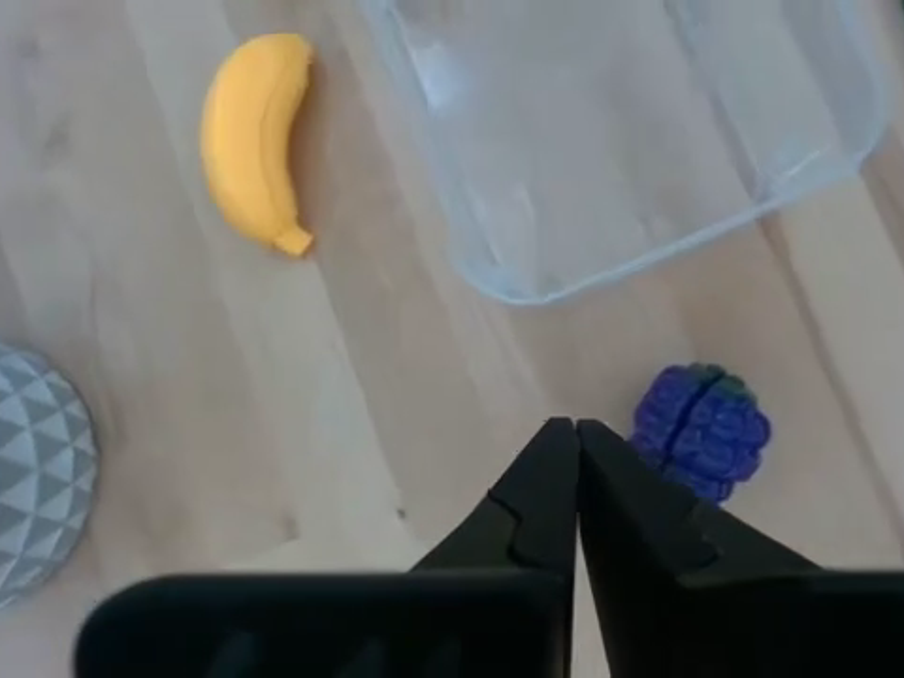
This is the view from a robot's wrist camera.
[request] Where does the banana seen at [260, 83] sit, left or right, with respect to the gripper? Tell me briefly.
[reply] Left.
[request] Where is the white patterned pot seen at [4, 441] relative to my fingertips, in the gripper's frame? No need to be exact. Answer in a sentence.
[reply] It's 21cm to the left, 6cm down and 10cm forward.
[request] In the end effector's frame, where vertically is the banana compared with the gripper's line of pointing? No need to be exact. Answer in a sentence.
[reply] It's 7cm up.
